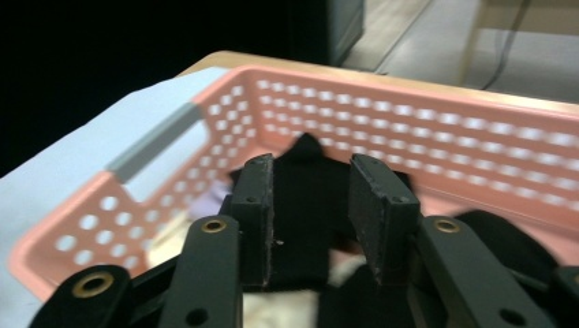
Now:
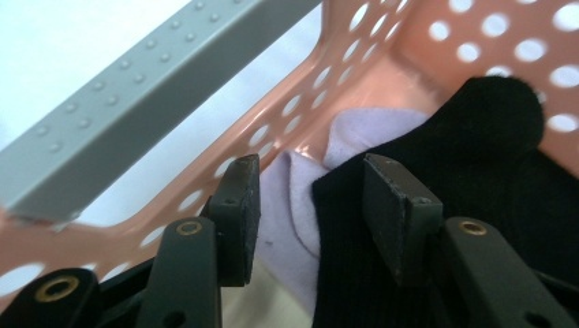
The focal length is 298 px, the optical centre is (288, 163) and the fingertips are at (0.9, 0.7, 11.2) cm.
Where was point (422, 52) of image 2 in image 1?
[271, 138]
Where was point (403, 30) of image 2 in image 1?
[258, 133]
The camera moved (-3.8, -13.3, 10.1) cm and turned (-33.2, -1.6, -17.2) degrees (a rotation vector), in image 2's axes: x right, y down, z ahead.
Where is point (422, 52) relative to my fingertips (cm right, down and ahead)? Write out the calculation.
In image 1: (271, 138)
Lens distortion: small
Corrected for the turn = (271, 138) rotated by (33.2, 1.6, 17.2) degrees = (318, -71)
Disparity in y = -71 - 52 = -123 px
Pixels from centre = -71 - 163 = -234 px
Depth = (focal length * move down - pixels from centre * move ahead) / disparity = (298 * (-13.3) - (-234) * 10.1) / (-123) = (-3963.4 - (-2363.4)) / (-123) = -1600 / (-123) = 13.0 cm
Right of the camera = (x - centre x) * depth / focal length = (422 - 288) * 13.0 / 298 = 5.8 cm
Down from the camera = (y - centre y) * depth / focal length = (52 - 163) * 13.0 / 298 = -4.8 cm
From the fingertips = (right, down, depth) - fingertips = (5.8, -4.8, 13.0) - (0.9, 0.7, 11.2) = (4.9, -5.5, 1.8) cm
Would closing now pinch that exact spot? no
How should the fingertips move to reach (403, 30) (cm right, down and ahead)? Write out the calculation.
In image 1: (258, 133)
Lens distortion: small
Corrected for the turn = (258, 133) rotated by (33.2, 1.6, 17.2) degrees = (304, -84)
Disparity in y = -84 - 30 = -114 px
Pixels from centre = -84 - 163 = -247 px
Depth = (focal length * move down - pixels from centre * move ahead) / disparity = (298 * (-13.3) - (-247) * 10.1) / (-114) = (-3963.4 - (-2494.7)) / (-114) = -1468.7 / (-114) = 12.9 cm
Right of the camera = (x - centre x) * depth / focal length = (403 - 288) * 12.9 / 298 = 5.0 cm
Down from the camera = (y - centre y) * depth / focal length = (30 - 163) * 12.9 / 298 = -5.8 cm
From the fingertips = (right, down, depth) - fingertips = (5.0, -5.8, 12.9) - (0.9, 0.7, 11.2) = (4.1, -6.5, 1.7) cm
Would closing now pinch that exact spot? no
